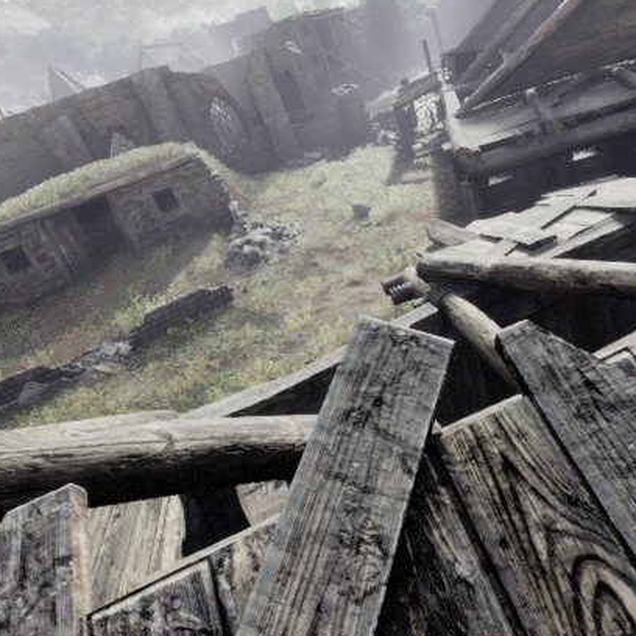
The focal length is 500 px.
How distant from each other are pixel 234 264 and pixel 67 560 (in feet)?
52.1

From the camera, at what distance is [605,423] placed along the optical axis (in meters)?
1.56

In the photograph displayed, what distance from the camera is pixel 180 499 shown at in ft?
22.3

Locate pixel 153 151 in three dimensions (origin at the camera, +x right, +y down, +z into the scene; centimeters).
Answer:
(-637, -665, 2008)

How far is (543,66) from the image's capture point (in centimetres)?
1208

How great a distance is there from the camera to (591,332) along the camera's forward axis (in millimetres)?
7709

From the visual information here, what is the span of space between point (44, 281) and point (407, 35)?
59.9 m

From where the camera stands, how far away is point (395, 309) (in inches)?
532

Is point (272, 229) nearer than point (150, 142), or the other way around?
point (272, 229)

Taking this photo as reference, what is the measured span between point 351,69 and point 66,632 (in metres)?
54.3

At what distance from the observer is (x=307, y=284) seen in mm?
15086

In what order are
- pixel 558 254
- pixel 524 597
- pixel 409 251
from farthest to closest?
pixel 409 251, pixel 558 254, pixel 524 597

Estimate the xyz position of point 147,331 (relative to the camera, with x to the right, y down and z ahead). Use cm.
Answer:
(-488, 29, 1546)

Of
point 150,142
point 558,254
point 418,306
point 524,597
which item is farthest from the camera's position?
point 150,142

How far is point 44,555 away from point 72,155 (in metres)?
27.3

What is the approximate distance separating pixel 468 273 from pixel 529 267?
93 cm

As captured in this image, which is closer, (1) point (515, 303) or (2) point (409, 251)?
(1) point (515, 303)

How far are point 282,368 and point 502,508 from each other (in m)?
11.0

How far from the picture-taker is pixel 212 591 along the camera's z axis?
1.67 metres

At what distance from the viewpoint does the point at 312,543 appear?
158 centimetres

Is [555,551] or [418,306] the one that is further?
[418,306]

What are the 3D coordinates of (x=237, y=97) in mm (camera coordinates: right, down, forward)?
(-7029, -19944, 44208)

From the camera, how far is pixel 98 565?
4.76 meters
